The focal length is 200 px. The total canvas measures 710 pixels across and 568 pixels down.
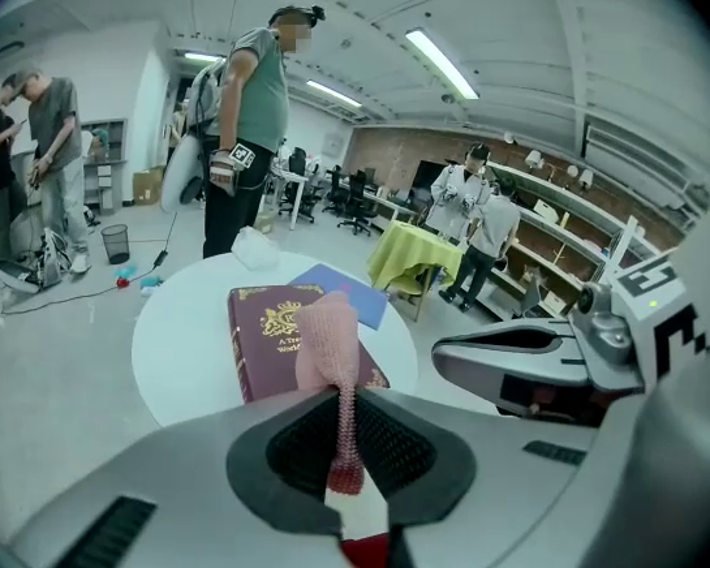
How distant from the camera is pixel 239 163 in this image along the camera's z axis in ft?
1.985

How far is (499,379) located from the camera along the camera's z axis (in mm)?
96

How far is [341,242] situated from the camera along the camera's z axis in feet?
9.834

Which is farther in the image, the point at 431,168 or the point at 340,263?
the point at 431,168

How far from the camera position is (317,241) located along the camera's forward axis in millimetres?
2675

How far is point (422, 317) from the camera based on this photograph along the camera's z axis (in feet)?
6.109

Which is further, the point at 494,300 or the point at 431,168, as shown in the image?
the point at 431,168

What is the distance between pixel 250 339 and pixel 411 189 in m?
3.999

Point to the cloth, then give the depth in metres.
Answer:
[328, 347], 0.107 metres

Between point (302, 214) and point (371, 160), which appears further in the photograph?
point (371, 160)

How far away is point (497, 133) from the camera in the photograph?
8.114 feet

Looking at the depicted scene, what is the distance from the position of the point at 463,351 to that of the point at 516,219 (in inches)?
91.49

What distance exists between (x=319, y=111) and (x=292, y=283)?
583.2 centimetres

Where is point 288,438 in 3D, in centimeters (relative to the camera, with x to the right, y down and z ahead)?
(-2.3, 5.6, 5.8)

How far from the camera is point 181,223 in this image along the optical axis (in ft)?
6.279

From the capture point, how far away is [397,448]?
64mm

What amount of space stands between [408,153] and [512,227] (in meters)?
3.058

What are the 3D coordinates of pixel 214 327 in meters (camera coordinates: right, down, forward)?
(-0.210, 0.065, 0.251)
